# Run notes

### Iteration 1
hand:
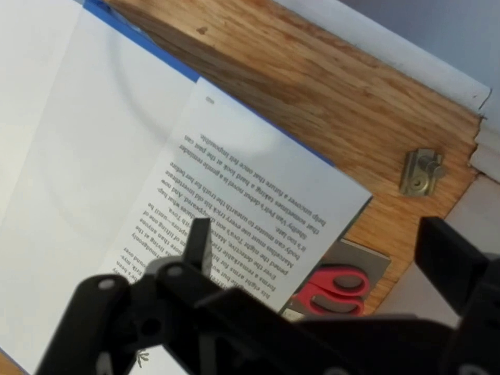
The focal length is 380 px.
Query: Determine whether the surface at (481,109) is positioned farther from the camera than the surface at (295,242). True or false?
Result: true

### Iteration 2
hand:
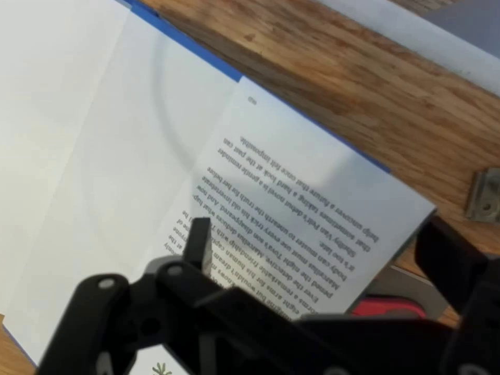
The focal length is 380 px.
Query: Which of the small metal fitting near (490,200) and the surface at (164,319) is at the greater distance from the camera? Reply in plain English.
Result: The more distant is the small metal fitting near (490,200).
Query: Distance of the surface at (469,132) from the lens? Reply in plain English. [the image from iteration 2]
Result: Estimated at 23 centimetres.

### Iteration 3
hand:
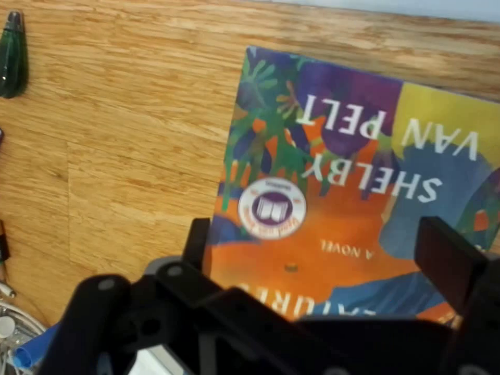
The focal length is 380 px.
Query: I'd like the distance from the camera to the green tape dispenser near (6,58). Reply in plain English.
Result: The camera is 35 centimetres from the green tape dispenser near (6,58).
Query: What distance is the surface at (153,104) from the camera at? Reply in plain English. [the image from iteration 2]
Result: 19 centimetres, roughly.
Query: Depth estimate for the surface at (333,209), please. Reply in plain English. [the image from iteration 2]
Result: The depth is 16 centimetres.
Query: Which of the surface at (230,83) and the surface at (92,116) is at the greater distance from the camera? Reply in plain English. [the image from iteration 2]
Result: The surface at (92,116) is further.
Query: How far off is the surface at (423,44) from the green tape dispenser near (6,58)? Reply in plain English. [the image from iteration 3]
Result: Looks like 35 centimetres.
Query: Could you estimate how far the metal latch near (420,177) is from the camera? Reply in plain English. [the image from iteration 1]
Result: The depth is 27 centimetres.
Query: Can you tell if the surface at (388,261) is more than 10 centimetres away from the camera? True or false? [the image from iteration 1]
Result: true
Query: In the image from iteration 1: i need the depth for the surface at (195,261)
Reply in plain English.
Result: 12 centimetres.
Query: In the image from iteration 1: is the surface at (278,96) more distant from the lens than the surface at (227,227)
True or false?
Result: true
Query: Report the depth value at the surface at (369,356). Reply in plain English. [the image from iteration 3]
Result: 8 centimetres from the camera.
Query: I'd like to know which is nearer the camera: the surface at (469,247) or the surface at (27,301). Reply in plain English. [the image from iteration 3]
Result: the surface at (469,247)
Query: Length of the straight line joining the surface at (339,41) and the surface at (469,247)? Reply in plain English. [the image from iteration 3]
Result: Looks like 17 centimetres.
